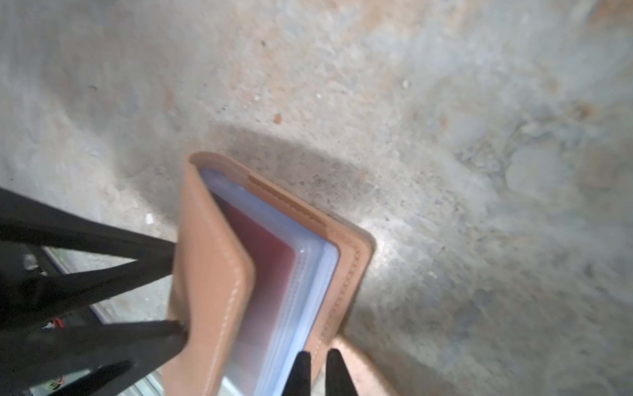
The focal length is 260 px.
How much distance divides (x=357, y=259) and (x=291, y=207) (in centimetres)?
3.2

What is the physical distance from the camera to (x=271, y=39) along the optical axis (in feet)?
0.32

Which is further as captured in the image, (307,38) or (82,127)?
(82,127)

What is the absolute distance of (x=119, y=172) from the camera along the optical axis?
17.3cm

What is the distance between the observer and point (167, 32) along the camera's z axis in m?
0.12

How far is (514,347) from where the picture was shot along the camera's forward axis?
74mm

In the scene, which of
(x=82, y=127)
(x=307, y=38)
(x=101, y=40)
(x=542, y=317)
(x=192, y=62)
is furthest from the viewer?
(x=82, y=127)

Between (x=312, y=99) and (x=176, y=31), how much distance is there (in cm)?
7.7

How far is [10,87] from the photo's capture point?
24.3cm

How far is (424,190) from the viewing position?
80 millimetres

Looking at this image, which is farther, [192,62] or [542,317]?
[192,62]

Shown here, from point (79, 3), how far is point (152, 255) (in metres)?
0.15

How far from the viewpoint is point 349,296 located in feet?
0.32

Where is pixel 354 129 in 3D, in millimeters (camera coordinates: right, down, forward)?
(12, -20, 87)

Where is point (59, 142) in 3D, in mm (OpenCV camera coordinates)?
(-209, -42, 213)

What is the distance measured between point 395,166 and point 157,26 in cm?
12.7

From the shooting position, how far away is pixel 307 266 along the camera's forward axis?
0.302ft

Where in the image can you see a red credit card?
[268, 263]
